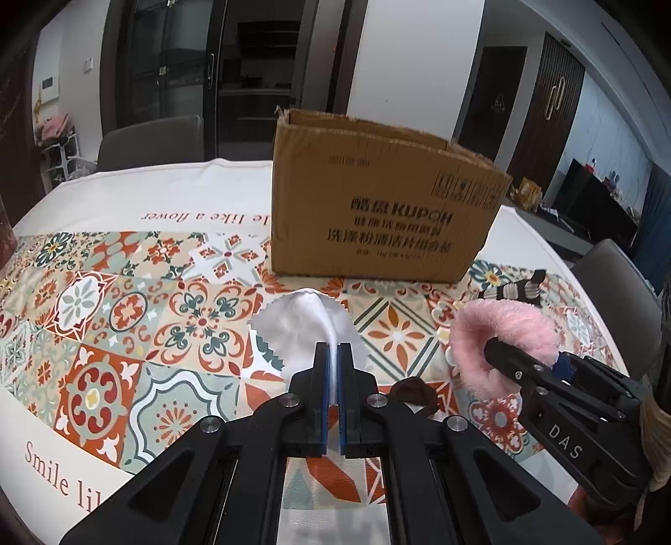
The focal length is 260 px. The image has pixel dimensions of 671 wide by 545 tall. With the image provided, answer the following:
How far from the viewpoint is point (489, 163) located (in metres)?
0.235

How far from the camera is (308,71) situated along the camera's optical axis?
1085 millimetres

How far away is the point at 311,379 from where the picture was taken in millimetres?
88

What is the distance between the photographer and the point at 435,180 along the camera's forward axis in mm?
201

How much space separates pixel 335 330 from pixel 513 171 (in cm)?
278.9

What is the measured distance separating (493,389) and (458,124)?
3.834 m

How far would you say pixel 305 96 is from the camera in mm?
1199

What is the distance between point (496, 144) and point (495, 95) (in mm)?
702

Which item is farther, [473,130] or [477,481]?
[473,130]

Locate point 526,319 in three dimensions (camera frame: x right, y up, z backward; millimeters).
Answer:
(127, -22, -134)

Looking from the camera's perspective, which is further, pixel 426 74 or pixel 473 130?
pixel 473 130

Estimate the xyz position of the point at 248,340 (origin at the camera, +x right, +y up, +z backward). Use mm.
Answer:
(-72, -48, -211)

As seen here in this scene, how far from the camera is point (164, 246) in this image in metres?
0.281

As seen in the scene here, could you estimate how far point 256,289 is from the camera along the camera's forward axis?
0.832 feet

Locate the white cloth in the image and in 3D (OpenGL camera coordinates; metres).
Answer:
(304, 325), at (-0.014, -0.021, -0.131)

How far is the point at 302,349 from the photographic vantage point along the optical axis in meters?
0.128

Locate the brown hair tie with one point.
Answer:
(413, 390)

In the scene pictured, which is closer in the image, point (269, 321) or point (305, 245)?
point (269, 321)

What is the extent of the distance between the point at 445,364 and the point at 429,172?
0.176 m
